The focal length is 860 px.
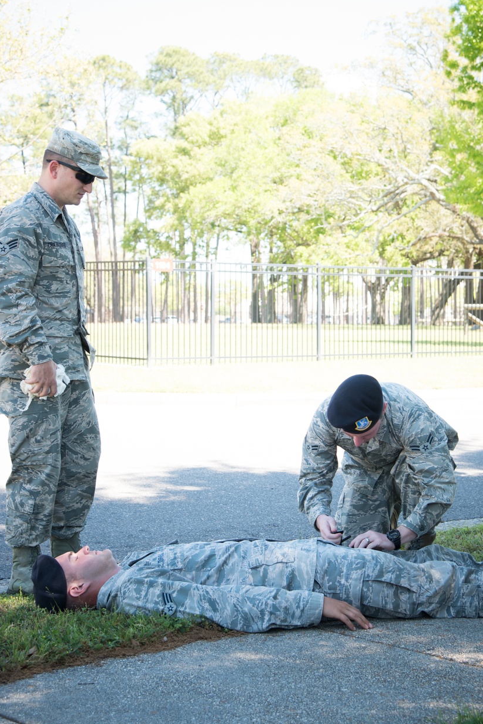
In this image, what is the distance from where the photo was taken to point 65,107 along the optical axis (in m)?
31.1

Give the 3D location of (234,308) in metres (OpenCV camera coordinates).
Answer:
(-0.20, -1.50, 24.08)

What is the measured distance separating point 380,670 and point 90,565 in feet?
4.56

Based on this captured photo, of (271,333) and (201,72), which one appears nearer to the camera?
(271,333)

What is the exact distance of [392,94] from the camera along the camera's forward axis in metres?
35.8

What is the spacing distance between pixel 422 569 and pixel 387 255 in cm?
4138

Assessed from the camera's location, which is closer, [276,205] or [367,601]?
[367,601]

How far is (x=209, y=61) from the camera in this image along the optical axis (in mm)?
57874

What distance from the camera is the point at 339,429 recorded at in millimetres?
4344

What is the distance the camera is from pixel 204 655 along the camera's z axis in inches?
131

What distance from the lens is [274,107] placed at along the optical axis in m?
48.6

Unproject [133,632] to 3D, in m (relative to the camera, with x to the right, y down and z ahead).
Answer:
(-0.44, 1.11, 3.46)

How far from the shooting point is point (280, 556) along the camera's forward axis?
147 inches

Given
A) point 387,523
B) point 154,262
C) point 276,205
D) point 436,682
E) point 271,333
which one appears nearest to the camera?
point 436,682

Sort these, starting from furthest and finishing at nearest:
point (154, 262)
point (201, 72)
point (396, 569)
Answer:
point (201, 72) > point (154, 262) > point (396, 569)

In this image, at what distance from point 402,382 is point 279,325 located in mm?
16927

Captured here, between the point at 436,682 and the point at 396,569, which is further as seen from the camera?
the point at 396,569

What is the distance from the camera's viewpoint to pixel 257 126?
4625 centimetres

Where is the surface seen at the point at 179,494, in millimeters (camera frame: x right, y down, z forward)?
(-495, 1053, 6797)

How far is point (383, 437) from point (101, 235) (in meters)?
62.0

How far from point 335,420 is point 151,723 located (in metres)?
1.69

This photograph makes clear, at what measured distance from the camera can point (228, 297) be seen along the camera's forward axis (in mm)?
24899

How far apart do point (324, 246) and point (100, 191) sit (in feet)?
83.1
